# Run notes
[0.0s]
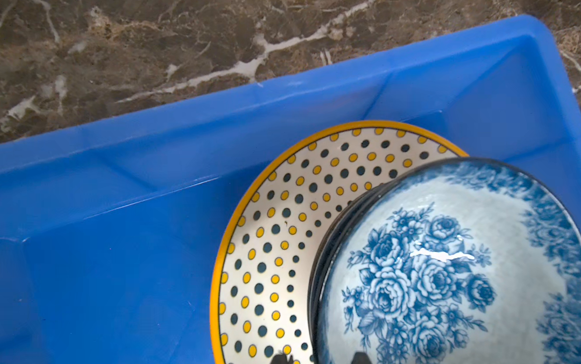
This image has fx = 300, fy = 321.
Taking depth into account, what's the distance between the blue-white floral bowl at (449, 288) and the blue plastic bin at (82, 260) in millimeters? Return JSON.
{"answer_mm": 234}
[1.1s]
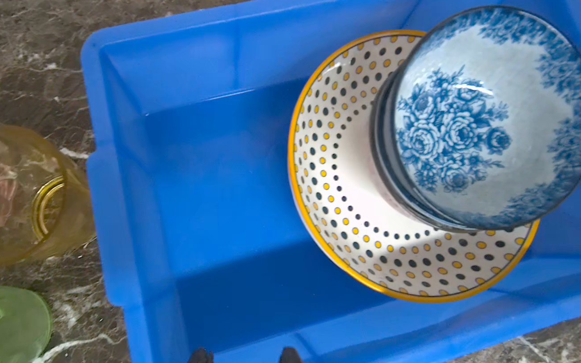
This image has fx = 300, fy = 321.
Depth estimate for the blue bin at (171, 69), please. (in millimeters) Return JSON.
{"answer_mm": 228}
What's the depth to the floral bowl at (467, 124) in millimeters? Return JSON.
{"answer_mm": 239}
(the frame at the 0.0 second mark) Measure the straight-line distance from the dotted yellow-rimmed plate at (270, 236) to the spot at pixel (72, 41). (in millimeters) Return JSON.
{"answer_mm": 205}
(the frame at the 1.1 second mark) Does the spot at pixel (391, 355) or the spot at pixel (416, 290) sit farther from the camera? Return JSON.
{"answer": "spot at pixel (416, 290)"}
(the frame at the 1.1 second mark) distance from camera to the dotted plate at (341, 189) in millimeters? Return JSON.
{"answer_mm": 261}
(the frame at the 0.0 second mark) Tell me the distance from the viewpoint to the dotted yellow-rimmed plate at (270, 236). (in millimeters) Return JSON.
{"answer_mm": 191}
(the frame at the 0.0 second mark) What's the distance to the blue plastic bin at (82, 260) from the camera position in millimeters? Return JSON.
{"answer_mm": 212}
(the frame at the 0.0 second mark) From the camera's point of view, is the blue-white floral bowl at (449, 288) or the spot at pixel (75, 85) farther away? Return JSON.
{"answer": "spot at pixel (75, 85)"}
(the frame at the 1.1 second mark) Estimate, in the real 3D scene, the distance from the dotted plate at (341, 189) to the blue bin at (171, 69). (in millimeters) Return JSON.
{"answer_mm": 165}
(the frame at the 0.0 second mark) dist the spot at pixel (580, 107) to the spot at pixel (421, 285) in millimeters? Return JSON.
{"answer_mm": 287}
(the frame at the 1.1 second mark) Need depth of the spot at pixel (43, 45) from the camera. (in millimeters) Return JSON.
{"answer_mm": 269}
